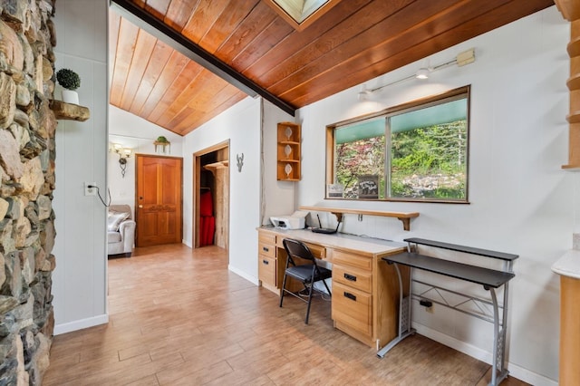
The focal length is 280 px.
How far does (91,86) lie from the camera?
256 cm

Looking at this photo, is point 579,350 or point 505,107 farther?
point 505,107

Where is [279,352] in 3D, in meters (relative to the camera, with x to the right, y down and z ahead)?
(-0.08, 1.24, 2.17)

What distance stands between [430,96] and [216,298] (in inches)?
120

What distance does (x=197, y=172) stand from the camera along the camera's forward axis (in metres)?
5.93

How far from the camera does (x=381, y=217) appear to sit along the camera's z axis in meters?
2.82

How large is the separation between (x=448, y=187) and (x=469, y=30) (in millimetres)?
1199

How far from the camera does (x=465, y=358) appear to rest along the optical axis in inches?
82.9

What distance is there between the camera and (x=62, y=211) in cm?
244

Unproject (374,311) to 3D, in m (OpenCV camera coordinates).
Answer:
(0.67, 0.93, 2.20)

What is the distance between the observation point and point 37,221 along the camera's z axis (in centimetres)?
178

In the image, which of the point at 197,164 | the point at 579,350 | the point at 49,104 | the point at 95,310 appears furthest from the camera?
the point at 197,164

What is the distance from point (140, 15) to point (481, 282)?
148 inches

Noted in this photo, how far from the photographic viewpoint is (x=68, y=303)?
2.47 meters

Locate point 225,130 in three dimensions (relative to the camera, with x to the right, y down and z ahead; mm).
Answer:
(-1083, -1053, 4672)

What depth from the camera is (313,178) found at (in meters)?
3.64

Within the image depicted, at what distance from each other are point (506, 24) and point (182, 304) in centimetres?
377

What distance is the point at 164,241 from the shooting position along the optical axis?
20.5 ft

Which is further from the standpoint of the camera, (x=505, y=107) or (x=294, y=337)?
(x=294, y=337)

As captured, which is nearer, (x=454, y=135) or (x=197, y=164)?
(x=454, y=135)

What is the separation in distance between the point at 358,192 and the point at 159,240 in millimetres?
4887

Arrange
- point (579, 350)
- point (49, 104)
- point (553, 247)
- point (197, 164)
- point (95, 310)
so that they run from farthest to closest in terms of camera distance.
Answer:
point (197, 164), point (95, 310), point (49, 104), point (553, 247), point (579, 350)

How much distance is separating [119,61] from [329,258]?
385 centimetres
